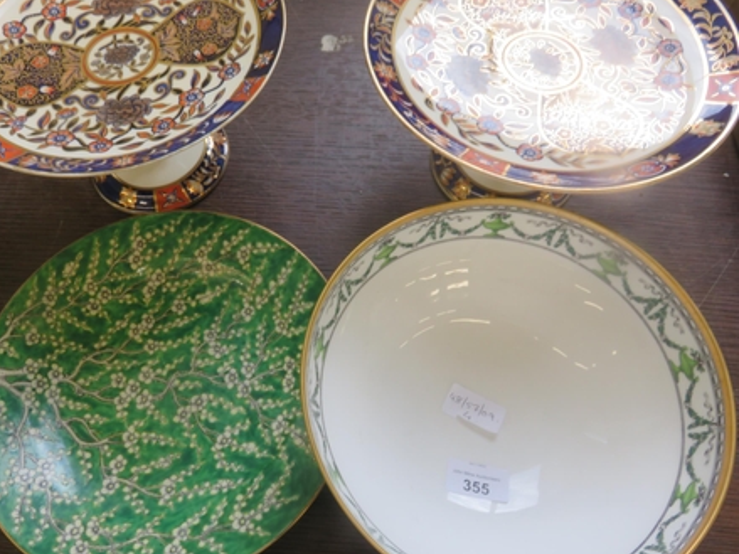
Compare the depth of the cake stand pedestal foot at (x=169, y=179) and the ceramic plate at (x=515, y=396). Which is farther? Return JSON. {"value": "cake stand pedestal foot"}
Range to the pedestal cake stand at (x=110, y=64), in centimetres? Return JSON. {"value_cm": 63.8}
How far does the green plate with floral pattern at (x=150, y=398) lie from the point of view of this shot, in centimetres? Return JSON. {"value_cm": 60.2}
